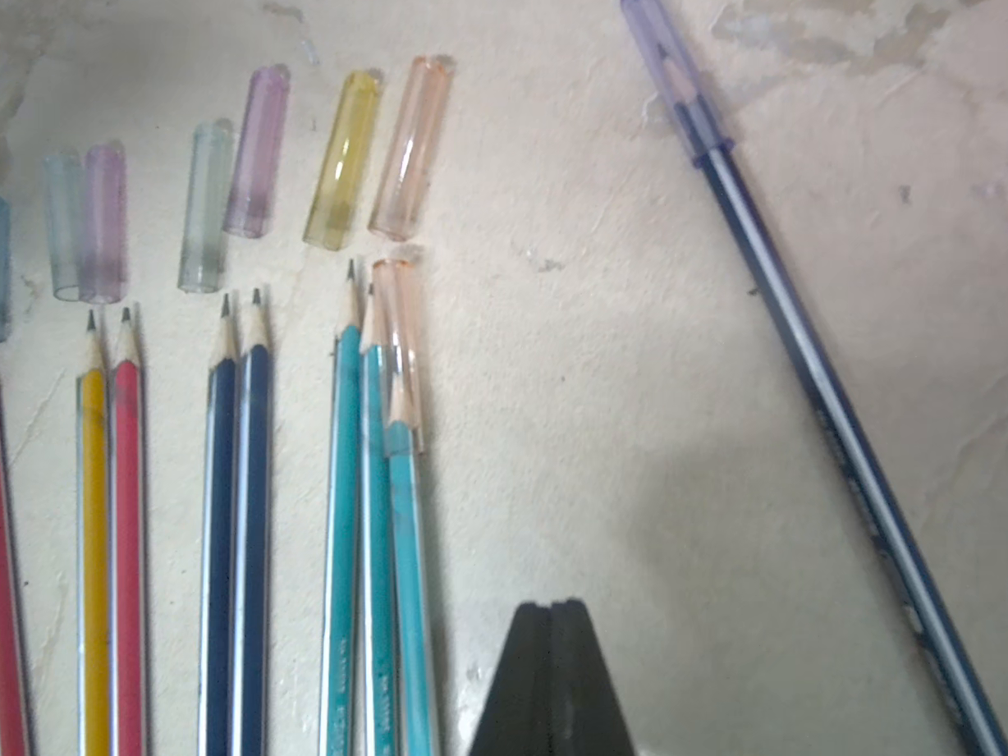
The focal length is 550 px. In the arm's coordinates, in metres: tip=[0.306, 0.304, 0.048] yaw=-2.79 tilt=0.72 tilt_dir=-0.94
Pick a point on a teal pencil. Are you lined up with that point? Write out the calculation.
Teal pencil: at (348, 337)
Where the gripper would land if it went straight down: (588, 598)
Offset right in the image ≈ -0.063 m
Offset up in the image ≈ 0.058 m
Image right, in the arm's axes = (cos(yaw), sin(yaw)) = (cos(-2.79), sin(-2.79)) = (-0.939, -0.344)
Image up, in the arm's axes = (-sin(yaw), cos(yaw)) = (0.344, -0.939)
Move = offset right * image right + offset up * image up = -0.063 * (-0.939, -0.344) + 0.058 * (0.344, -0.939) = (0.079, -0.033) m
Goal = tip + move = (0.306, 0.304) + (0.079, -0.033) = (0.385, 0.271) m
Distance to move = sqrt(0.079^2 + (-0.033)^2) = 0.086 m
Lined up (within 0.02 m)? 0.086 >= 0.02, so no
